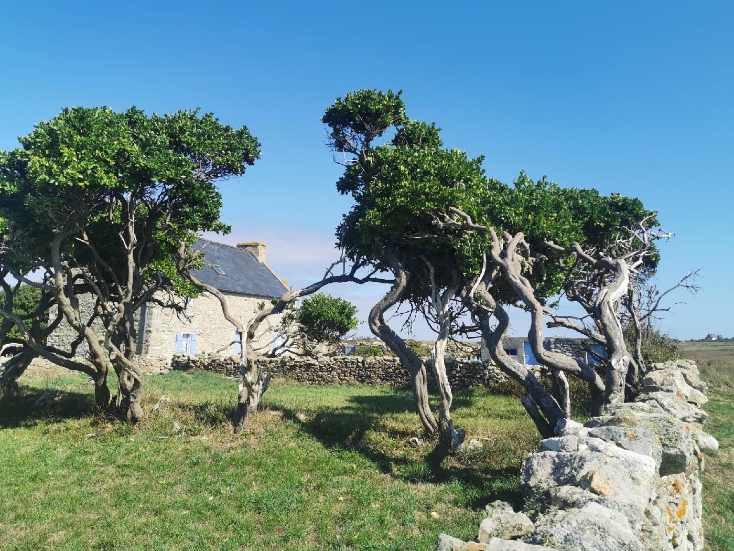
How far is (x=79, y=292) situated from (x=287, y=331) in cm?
623

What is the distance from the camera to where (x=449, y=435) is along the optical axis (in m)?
8.73

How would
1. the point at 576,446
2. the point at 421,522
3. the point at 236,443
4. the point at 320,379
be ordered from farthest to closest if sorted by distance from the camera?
the point at 320,379, the point at 236,443, the point at 421,522, the point at 576,446

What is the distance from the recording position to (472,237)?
32.0 feet

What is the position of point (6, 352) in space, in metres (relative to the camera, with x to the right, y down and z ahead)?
(-11.70, 2.51, 14.56)

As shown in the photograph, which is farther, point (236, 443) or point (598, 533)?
point (236, 443)

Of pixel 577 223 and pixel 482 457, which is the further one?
pixel 577 223

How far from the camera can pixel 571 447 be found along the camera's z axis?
15.7ft

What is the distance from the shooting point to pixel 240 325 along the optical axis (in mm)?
10617

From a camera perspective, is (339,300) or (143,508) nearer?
(143,508)

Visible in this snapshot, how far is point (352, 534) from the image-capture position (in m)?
5.53

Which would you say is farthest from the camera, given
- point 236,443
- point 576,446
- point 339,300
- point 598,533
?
point 339,300

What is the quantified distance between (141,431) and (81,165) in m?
5.69

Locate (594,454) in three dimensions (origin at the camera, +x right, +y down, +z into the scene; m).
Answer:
(2.12, 1.66, 4.18)

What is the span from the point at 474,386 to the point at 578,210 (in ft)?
26.7

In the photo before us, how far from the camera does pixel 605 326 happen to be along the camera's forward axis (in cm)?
759

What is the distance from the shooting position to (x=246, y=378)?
10.1m

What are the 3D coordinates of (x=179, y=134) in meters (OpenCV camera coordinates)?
(-4.27, -3.21, 10.23)

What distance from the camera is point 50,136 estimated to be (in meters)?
9.04

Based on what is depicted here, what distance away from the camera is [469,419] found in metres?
11.8

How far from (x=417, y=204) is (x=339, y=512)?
19.7ft

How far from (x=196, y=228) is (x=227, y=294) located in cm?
1666

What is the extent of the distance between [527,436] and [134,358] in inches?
367
